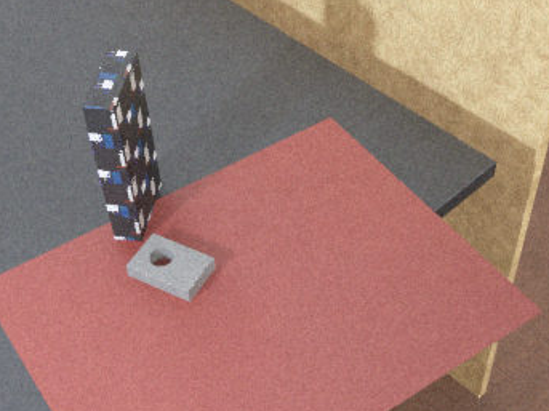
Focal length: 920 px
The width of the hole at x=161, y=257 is 2.8 cm.
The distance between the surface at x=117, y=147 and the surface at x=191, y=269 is 16.4 cm.
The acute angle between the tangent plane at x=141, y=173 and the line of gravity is 0°.
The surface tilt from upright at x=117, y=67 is 90°.
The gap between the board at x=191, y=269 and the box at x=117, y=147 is 1.5 cm.
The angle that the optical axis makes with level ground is 46°.
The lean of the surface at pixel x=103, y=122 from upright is 0°.
